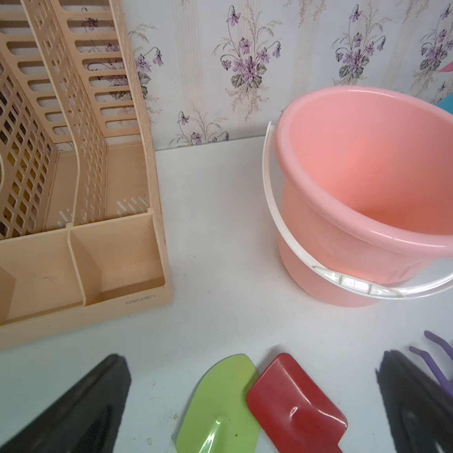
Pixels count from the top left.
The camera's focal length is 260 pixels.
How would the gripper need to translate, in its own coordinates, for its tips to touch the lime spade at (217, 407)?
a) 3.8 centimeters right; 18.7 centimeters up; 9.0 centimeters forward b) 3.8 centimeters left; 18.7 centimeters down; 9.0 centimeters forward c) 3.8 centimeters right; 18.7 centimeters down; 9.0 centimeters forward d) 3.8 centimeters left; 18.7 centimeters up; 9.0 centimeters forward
b
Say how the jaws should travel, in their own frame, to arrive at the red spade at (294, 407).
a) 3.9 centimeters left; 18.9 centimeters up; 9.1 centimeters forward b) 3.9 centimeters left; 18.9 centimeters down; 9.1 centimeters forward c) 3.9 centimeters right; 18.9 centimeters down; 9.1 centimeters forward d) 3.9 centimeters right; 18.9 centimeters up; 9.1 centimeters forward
c
